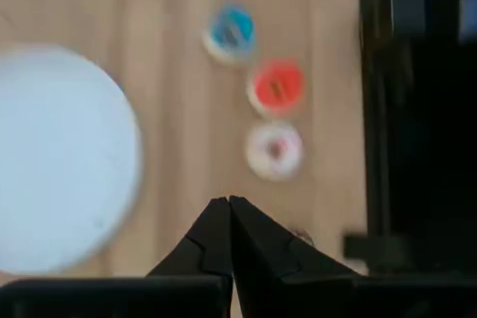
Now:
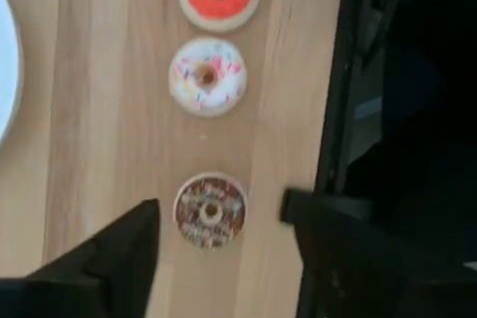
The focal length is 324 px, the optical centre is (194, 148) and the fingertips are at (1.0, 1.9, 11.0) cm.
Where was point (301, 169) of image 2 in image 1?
[353, 216]
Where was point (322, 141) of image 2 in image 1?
[366, 191]
